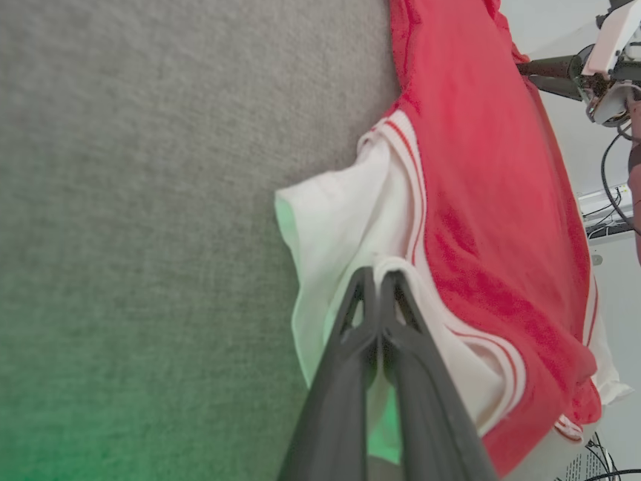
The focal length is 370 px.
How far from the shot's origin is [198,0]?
0.102 metres

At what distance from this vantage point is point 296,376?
0.115m

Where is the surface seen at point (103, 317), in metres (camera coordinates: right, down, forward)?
(-0.046, 0.016, 0.086)

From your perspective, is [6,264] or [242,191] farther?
[242,191]

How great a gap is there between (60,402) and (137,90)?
68mm

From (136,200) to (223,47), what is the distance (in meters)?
0.050

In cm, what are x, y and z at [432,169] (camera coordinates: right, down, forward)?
(4.7, -3.0, 15.0)

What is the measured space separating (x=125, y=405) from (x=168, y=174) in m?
0.053

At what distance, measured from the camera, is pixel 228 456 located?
0.335 feet

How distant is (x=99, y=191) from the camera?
8.5cm

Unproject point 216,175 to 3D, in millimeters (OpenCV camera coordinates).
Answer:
(-27, -17, 101)

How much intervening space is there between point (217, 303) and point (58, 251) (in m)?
0.035

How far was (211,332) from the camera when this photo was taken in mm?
100

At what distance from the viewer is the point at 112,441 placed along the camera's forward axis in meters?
0.086

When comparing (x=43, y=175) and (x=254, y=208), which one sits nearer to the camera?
(x=43, y=175)

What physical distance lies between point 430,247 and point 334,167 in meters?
0.052

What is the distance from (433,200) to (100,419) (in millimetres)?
126

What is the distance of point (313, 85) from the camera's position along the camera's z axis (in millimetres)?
125

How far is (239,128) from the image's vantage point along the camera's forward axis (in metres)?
0.106

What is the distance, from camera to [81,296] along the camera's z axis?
0.274 ft
